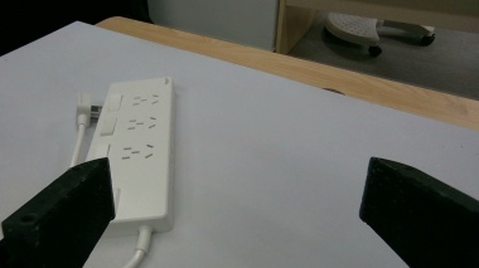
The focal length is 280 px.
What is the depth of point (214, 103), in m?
0.365
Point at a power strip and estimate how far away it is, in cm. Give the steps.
Pixel: (132, 136)
Opposite edges: (87, 156), (172, 156)
Apparent span = 172 − 87 = 85 px
True span ≈ 8.8 cm
Distance = focal length × true span / apparent span = 280 × 8.8 / 85 = 29.0 cm
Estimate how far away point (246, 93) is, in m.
0.375
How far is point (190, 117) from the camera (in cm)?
34.9
